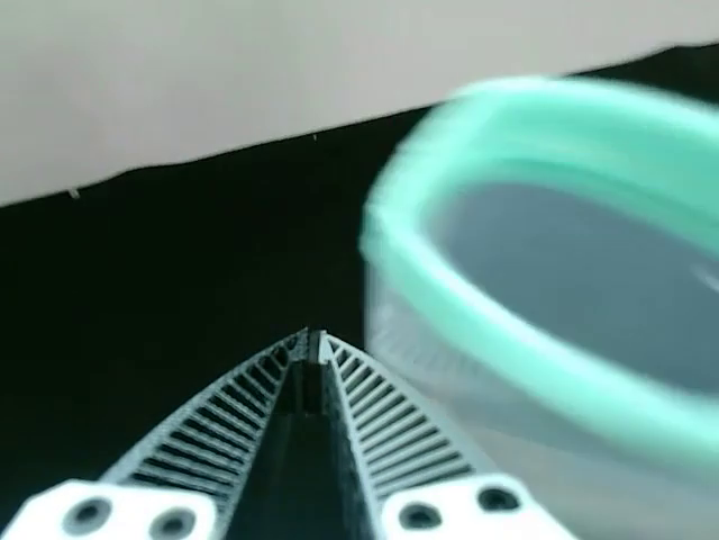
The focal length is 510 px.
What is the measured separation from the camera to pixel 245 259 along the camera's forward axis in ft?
1.125

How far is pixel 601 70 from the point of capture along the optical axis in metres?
0.389

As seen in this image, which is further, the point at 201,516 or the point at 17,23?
the point at 17,23

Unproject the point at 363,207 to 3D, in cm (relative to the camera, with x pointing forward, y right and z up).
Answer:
(35.4, 0.2, 4.5)

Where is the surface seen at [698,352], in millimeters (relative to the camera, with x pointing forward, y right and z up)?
(277, 184, -44)

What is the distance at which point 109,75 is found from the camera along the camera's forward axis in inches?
12.81

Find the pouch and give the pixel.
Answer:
(562,282)

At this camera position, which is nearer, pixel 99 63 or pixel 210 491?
pixel 210 491

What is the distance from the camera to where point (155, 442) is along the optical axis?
8.9cm

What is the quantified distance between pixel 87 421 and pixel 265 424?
0.251 m

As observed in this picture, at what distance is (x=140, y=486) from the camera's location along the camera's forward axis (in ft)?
0.260

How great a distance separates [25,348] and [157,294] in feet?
0.295

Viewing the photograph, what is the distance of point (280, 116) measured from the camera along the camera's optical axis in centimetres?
37.6

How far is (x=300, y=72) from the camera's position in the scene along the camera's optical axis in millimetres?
351

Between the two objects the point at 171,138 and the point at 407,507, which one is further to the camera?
the point at 171,138

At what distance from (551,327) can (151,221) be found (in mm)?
282

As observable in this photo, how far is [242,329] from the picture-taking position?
317mm

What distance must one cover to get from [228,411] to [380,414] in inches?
1.20
